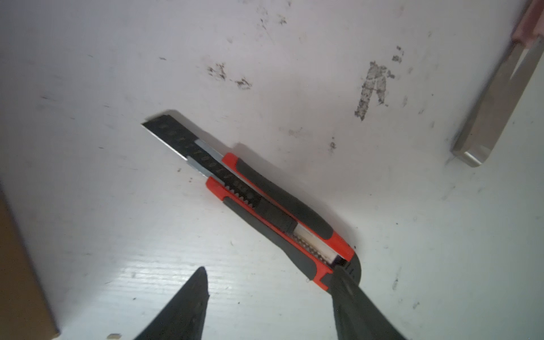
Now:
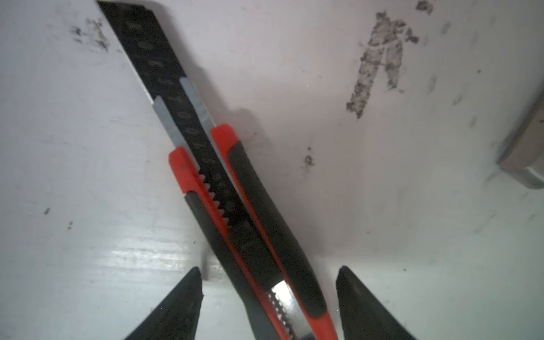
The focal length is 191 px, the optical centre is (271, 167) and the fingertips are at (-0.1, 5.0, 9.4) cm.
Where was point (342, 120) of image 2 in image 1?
[352, 121]
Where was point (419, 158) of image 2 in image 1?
[400, 147]
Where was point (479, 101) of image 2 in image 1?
[435, 112]
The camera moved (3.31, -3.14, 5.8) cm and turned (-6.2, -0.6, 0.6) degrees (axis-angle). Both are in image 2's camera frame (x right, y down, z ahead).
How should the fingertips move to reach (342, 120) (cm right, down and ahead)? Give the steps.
Same point in image 1: (352, 121)
Lens distortion: small, but non-square pixels can throw off triangulation
Depth ~ 9.6 cm
Right of the camera ~ 3.6 cm
Down from the camera ~ -2.2 cm
From the fingertips = (right, down, depth) - fingertips = (3.6, -2.2, 9.6) - (-0.1, 5.0, 9.4) = (3.7, -7.2, 0.2) cm
Between the fingers? no
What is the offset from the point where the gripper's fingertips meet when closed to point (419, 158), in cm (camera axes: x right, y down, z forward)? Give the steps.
Same point in image 1: (400, 147)
Lens distortion: small
Without the rotation = (400, 147) rotated by (6.2, 0.6, -0.6) degrees = (405, 124)
Disparity in y = 124 - 158 = -34 px
Pixels from centre = 124 - 167 = -43 px
Depth = (focal length * move down - pixels from centre * move ahead) / disparity = (191 * (-3.14) - (-43) * 5.8) / (-34) = (-599.74 - (-249.4)) / (-34) = -350.34 / (-34) = 10.3 cm
Right of the camera = (x - centre x) * depth / focal length = (419 - 271) * 10.3 / 191 = 8.0 cm
Down from the camera = (y - centre y) * depth / focal length = (158 - 167) * 10.3 / 191 = -0.5 cm
From the fingertips = (right, down, depth) - fingertips = (8.0, -0.5, 10.3) - (-0.1, 5.0, 9.4) = (8.1, -5.5, 0.9) cm
Between the fingers? no
